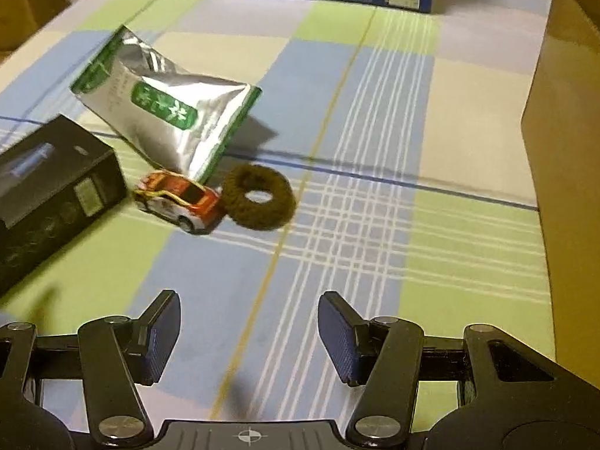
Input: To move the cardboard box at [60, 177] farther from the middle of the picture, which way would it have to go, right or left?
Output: left
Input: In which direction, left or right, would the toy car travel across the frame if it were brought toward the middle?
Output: right
